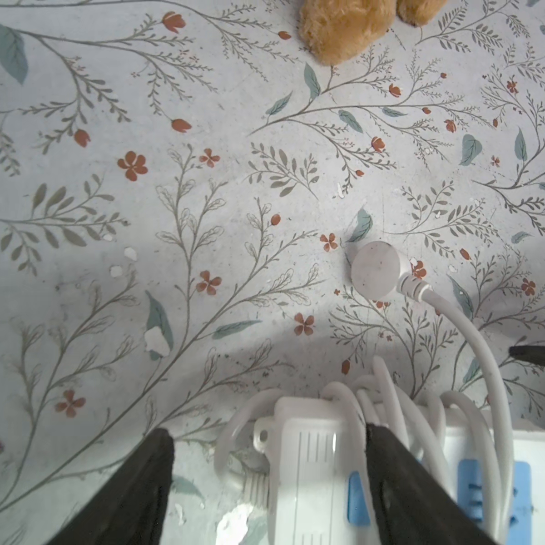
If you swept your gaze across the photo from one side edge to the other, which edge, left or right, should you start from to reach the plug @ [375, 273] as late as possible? left
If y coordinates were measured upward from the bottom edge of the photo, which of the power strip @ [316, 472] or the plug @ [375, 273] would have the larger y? the plug
